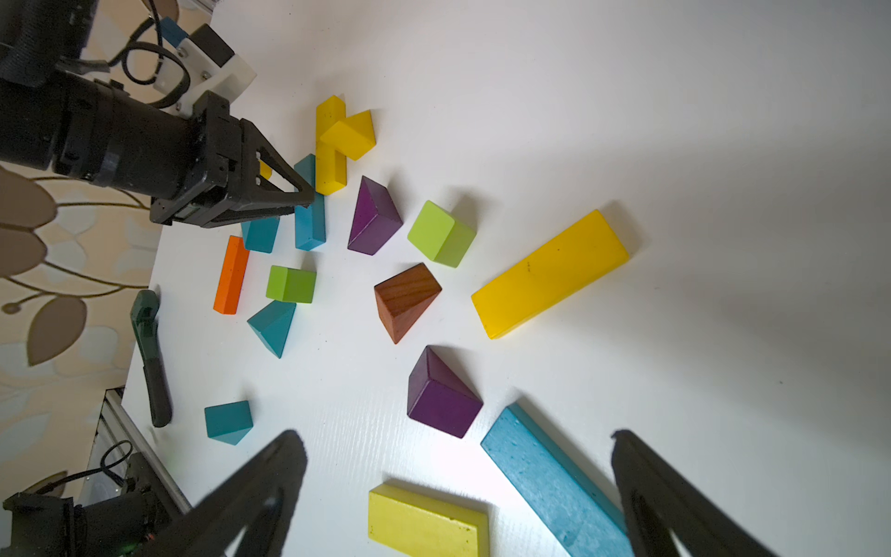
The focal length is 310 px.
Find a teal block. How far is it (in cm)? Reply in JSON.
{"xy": [586, 523], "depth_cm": 15.4}
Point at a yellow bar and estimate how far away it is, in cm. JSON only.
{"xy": [583, 252], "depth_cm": 17.2}
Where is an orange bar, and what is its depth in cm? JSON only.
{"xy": [236, 254], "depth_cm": 37.4}
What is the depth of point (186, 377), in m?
0.418
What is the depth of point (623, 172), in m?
0.181
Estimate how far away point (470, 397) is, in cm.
20.1
